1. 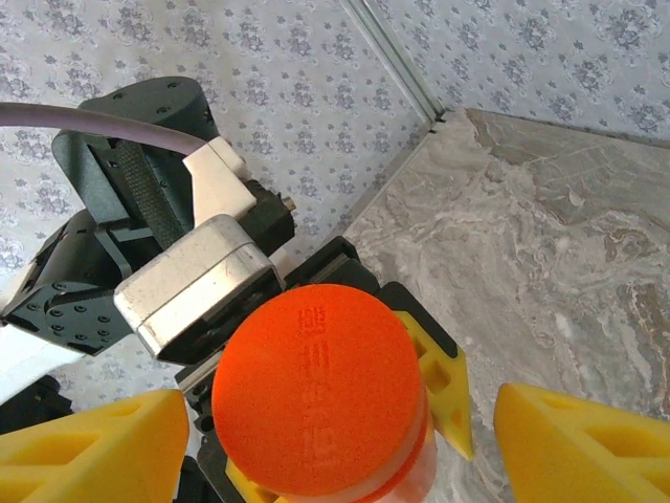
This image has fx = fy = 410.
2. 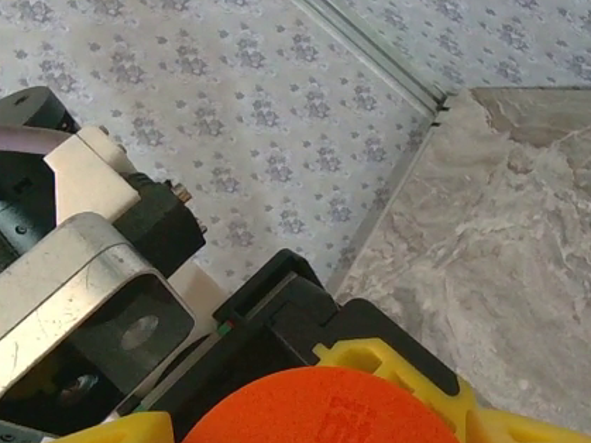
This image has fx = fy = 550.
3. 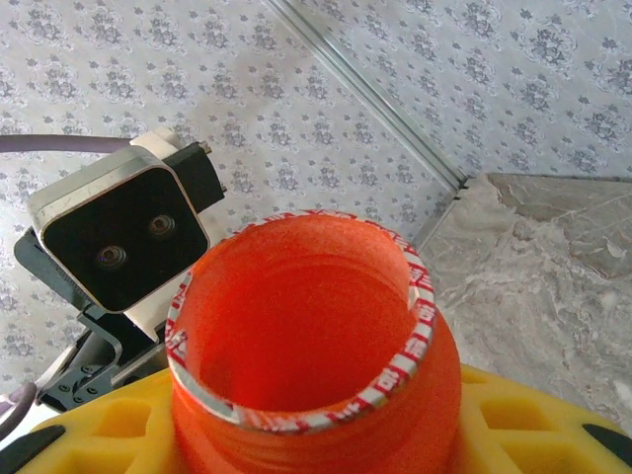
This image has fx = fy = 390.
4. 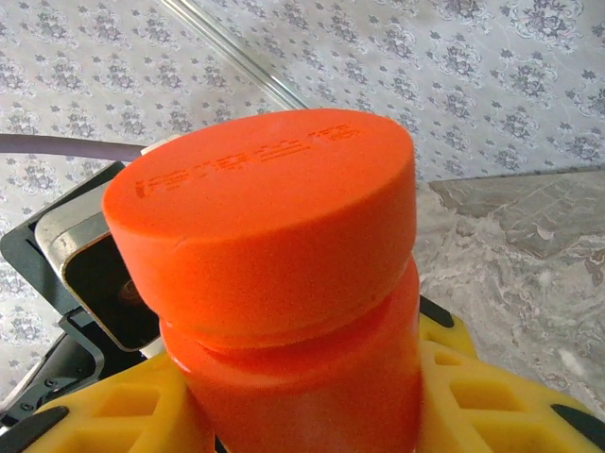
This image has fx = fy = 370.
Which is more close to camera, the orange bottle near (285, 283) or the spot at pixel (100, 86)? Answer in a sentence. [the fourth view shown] It looks like the orange bottle near (285, 283) is nearer.
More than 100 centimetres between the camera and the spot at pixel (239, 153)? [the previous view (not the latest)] no
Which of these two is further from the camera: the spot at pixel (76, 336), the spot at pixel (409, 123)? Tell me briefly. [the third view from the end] the spot at pixel (409, 123)
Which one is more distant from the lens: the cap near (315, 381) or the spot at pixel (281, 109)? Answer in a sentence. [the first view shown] My answer is the spot at pixel (281, 109).
